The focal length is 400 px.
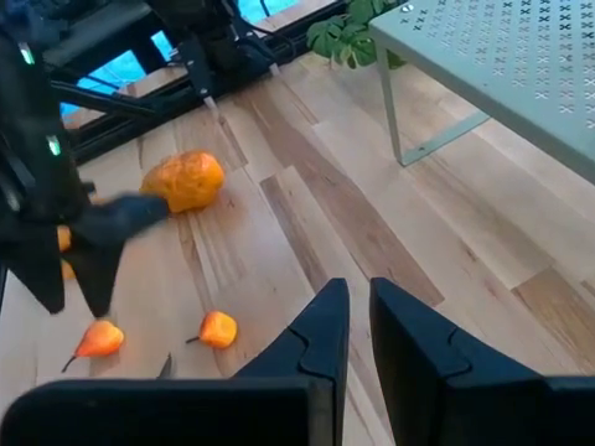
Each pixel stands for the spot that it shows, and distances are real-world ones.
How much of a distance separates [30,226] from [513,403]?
12.82 inches

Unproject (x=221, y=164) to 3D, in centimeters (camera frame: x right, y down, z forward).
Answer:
(-9.4, -7.3, 50.7)

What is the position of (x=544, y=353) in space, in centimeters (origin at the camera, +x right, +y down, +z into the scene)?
(16.9, 8.9, 26.0)

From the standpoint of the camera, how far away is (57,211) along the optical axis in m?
0.29

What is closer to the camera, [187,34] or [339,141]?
[339,141]

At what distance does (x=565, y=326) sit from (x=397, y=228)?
5.98 inches

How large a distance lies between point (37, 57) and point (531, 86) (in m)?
0.31

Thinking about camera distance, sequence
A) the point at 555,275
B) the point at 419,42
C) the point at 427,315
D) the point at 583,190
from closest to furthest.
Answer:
the point at 427,315, the point at 419,42, the point at 555,275, the point at 583,190

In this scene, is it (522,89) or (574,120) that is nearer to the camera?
(574,120)

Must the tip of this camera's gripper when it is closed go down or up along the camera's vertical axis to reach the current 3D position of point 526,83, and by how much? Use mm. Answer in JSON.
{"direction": "up", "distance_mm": 94}

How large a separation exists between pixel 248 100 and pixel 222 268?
0.929ft

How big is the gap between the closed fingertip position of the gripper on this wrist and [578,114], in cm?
15.6

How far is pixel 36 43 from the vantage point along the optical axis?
284 millimetres

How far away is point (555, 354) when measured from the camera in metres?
0.26

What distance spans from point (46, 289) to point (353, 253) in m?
0.26

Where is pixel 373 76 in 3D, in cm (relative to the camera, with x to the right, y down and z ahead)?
(10.1, -19.5, 52.4)

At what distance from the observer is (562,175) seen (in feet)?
1.12

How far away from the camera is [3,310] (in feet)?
1.52

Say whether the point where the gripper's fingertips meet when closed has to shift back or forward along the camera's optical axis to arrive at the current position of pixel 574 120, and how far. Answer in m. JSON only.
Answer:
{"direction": "forward", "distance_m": 0.073}

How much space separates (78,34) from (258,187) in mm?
589

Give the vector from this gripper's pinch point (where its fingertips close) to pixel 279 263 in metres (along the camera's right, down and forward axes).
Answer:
(-0.035, 0.019, 0.273)

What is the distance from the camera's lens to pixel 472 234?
333mm

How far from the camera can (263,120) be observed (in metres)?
0.54

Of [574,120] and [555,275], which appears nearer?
[574,120]

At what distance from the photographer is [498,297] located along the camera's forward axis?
0.29 metres

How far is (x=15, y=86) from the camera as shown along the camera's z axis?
0.864 feet

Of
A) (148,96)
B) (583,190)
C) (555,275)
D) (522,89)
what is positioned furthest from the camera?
(148,96)
